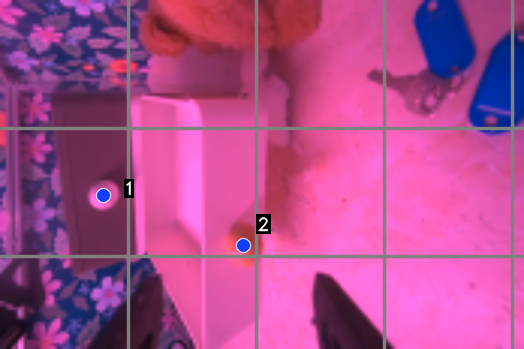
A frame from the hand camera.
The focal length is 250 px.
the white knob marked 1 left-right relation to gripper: Left
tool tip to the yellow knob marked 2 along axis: 2.7in
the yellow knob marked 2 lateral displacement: Right by 0.3in
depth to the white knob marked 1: 10.5in
